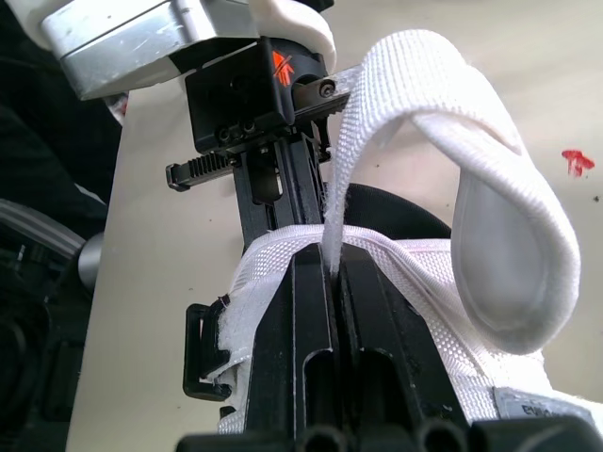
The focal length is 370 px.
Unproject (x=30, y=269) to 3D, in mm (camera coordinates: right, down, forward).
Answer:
(-364, 57, 484)

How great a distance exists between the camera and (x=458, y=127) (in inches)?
2.48

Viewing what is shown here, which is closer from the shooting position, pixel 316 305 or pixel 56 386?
pixel 316 305

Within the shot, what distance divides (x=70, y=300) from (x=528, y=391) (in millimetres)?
363

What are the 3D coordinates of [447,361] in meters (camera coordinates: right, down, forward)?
(0.032, 0.030, 0.081)

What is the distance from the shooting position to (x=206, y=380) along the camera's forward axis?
0.365 ft

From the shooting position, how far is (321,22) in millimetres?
132

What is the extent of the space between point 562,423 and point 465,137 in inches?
1.82

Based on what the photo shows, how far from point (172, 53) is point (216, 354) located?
0.080 m

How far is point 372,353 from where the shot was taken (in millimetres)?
61

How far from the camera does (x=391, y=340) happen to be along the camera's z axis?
0.206 ft

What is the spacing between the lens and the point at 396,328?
6.5 centimetres

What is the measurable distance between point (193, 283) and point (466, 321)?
0.483 ft

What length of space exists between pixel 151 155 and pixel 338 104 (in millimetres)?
176

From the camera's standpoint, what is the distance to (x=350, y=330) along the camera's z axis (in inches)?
2.57

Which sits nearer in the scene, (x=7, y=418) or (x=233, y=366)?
(x=233, y=366)

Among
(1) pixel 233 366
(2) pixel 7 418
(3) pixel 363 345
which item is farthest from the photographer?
(2) pixel 7 418

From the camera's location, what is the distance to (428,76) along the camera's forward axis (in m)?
0.065

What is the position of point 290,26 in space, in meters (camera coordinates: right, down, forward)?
(-0.004, -0.067, 0.122)

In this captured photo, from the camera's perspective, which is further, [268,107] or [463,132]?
[268,107]

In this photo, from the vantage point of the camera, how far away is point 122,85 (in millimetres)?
79

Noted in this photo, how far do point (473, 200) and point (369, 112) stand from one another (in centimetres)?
3.0

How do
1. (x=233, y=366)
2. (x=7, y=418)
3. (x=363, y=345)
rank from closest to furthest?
(x=363, y=345) < (x=233, y=366) < (x=7, y=418)
